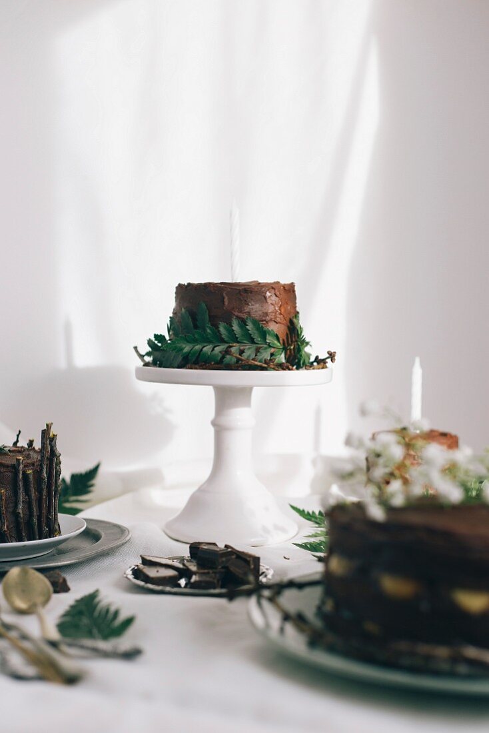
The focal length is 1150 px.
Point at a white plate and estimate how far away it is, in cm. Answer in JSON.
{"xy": [235, 376], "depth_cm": 93.9}
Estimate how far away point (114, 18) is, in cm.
123.8
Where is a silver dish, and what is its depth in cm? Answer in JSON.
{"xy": [191, 592], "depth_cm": 78.8}
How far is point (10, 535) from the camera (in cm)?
86.2
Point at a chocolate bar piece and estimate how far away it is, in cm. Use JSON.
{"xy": [166, 564], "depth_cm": 82.9}
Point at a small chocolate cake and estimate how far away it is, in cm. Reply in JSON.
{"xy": [240, 302], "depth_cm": 97.3}
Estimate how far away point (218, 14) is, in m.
1.30
